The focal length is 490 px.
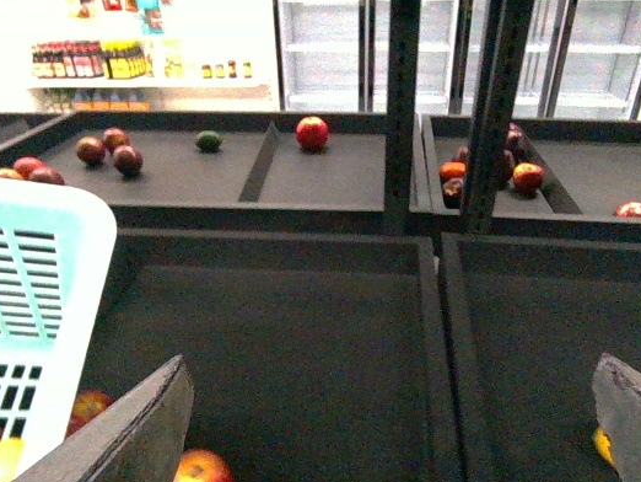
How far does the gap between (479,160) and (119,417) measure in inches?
31.72

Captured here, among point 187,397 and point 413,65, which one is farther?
point 413,65

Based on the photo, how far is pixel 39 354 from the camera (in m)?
0.41

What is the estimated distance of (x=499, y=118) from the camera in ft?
2.56

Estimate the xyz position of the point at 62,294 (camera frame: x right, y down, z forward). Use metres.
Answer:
(-0.197, 0.041, 0.379)

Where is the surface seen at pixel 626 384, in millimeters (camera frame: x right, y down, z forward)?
(56, 26, 86)

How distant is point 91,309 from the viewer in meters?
0.30

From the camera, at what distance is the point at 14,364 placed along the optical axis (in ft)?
1.33

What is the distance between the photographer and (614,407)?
87mm

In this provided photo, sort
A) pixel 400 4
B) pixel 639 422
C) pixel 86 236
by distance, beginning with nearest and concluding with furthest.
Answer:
pixel 639 422
pixel 86 236
pixel 400 4

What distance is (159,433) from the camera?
8.4cm

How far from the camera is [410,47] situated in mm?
752

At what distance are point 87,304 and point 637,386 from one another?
297 mm

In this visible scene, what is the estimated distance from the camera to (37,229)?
1.129 ft

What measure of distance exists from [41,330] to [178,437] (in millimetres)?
379

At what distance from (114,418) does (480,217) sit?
831mm

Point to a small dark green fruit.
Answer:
(209, 140)

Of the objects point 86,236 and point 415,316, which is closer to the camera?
point 86,236
